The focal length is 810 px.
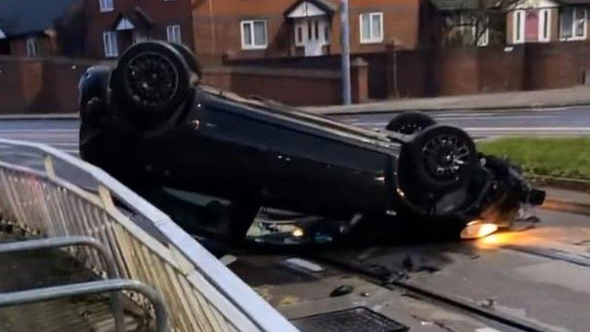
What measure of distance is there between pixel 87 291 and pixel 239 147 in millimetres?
4847

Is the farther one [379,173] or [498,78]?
[498,78]

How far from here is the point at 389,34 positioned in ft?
154

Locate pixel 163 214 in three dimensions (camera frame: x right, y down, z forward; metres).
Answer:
(-0.61, 0.22, 3.74)

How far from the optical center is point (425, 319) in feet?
20.8

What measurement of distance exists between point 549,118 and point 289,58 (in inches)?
718

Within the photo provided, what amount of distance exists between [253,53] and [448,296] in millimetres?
39813

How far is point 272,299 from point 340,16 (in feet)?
126

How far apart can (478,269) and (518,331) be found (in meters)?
1.70

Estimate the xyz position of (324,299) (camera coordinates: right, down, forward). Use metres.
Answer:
(0.25, 1.15, 7.00)

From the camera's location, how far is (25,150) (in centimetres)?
738

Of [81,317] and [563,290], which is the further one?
[563,290]

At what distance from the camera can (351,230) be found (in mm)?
8500

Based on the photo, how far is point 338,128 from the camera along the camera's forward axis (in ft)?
27.1

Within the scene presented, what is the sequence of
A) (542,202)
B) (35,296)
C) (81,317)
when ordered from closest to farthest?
(35,296) → (81,317) → (542,202)

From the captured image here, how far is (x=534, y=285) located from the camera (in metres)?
7.08

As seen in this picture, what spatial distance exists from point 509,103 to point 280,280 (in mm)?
23719

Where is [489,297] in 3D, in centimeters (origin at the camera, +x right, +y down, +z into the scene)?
(164, 111, 679)

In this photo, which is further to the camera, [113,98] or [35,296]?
[113,98]

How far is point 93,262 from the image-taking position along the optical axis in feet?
17.2

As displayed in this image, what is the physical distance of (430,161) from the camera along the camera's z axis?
7.96m

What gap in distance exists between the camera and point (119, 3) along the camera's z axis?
49531 mm

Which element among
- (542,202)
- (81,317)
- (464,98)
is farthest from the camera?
(464,98)
